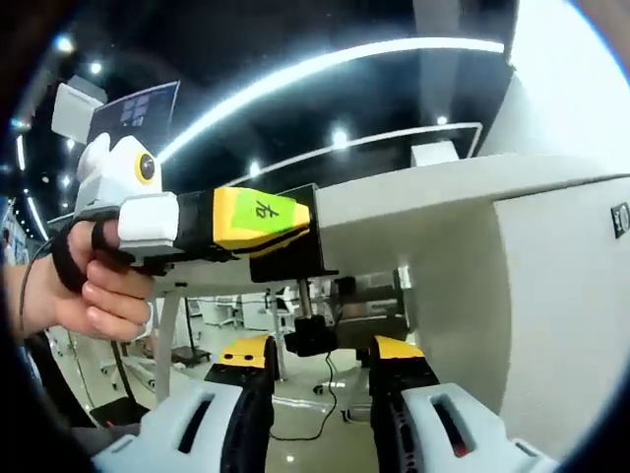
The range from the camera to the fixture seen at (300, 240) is 4.7 inches.
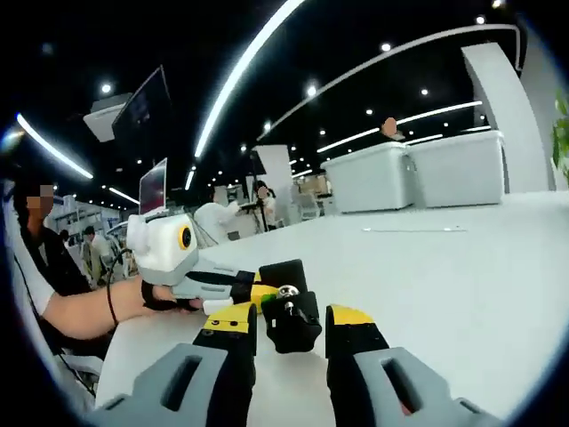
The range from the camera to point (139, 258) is 5.4 inches.
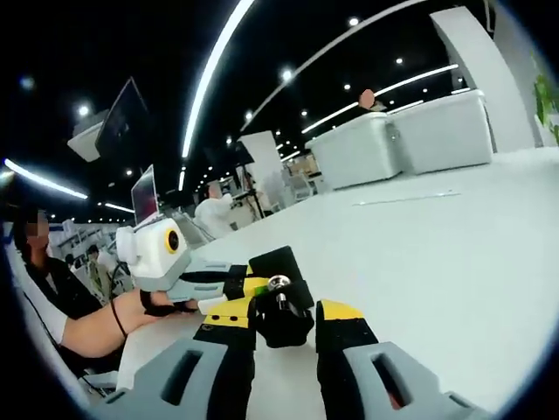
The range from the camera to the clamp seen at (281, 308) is 4.0 inches.
